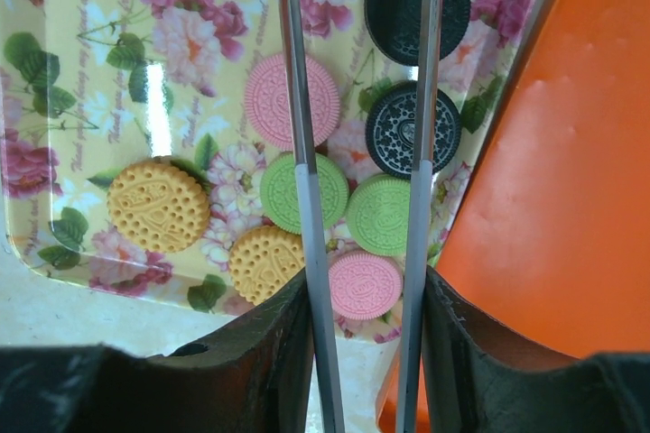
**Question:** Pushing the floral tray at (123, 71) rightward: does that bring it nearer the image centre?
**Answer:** yes

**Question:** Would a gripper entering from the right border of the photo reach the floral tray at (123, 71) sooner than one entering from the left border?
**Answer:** no

